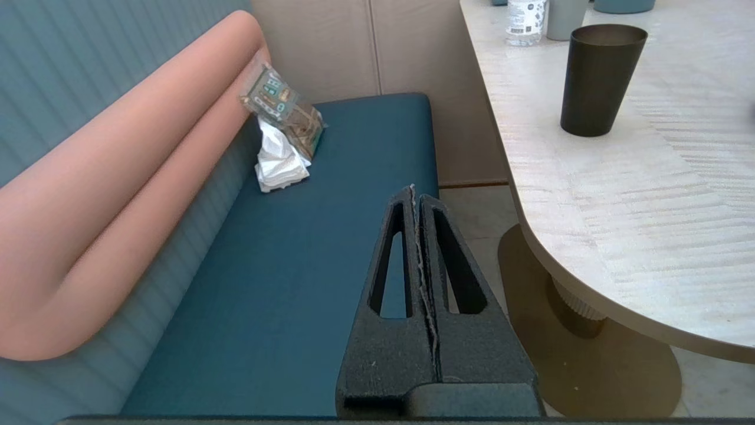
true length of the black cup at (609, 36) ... 128 millimeters
